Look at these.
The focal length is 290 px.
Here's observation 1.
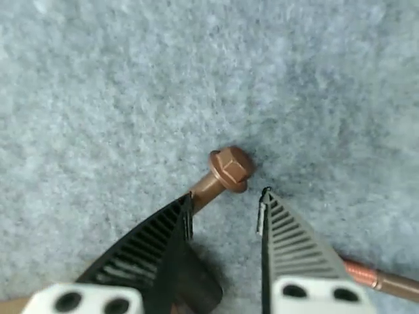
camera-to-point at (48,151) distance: 13.0cm
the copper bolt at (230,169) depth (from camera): 11.1cm
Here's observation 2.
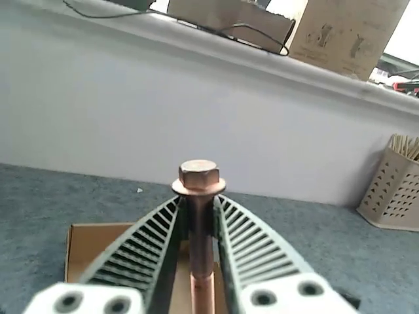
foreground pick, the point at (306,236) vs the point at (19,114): the point at (19,114)
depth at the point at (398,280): 48.5cm
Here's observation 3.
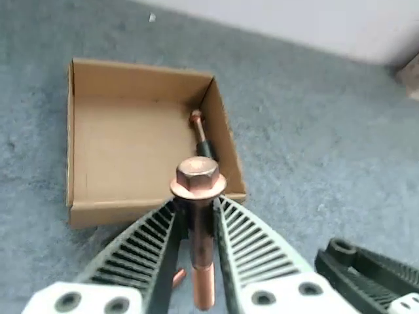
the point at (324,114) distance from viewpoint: 45.1cm
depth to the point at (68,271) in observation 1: 15.7cm
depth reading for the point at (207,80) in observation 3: 33.7cm
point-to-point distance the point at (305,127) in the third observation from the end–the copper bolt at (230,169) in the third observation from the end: 3.4cm
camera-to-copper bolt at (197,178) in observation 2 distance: 11.8cm
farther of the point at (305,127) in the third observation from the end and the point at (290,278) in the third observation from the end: the point at (305,127) in the third observation from the end
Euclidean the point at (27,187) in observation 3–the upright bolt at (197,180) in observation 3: 22.4cm
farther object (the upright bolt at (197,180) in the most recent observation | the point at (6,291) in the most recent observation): the point at (6,291) in the most recent observation
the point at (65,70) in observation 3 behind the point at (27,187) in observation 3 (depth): 7.0cm
